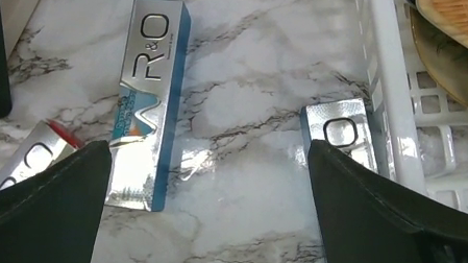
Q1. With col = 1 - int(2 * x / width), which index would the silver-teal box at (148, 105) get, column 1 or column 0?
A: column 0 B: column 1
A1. B

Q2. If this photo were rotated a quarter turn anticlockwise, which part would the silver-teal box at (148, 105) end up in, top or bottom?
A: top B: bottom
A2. B

